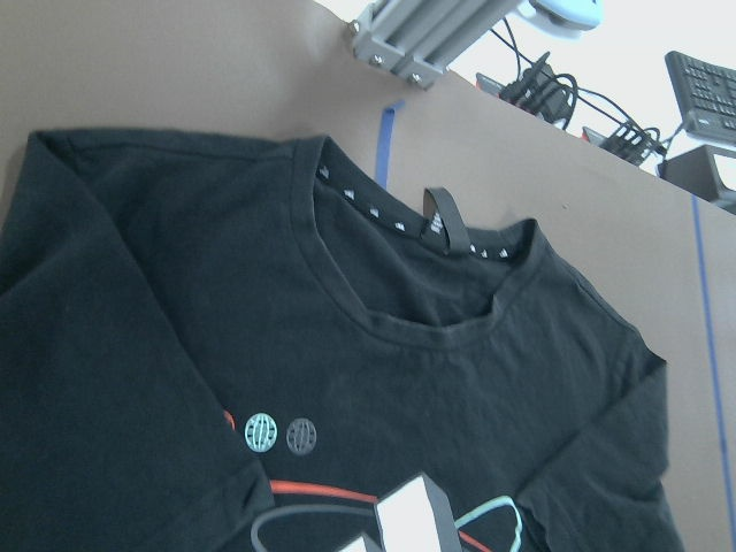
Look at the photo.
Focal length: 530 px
Give the depth of pixel x=94, y=58 relative to the camera. Round it. Tell me briefly. 28cm, roughly.
In this image, which is closer: pixel x=117, y=438 or pixel x=209, y=330? Tell me briefly. Should be pixel x=117, y=438.
Need to know the nearer one: pixel x=622, y=360 or pixel x=346, y=329. Tell me briefly. Pixel x=346, y=329, by the look of it.
what depth is pixel x=411, y=516 at
Round it. Tell me briefly. About 31cm from the camera.
How far is pixel x=411, y=516 located from pixel x=346, y=329? Round it. Tell me briefly. Approximately 12cm.
please estimate depth for pixel x=30, y=377
Round it. Tell me briefly. Roughly 23cm from the viewpoint.
How distant is pixel x=622, y=360 from pixel x=94, y=58? Round it. Answer in a sentence. It comes to 43cm.
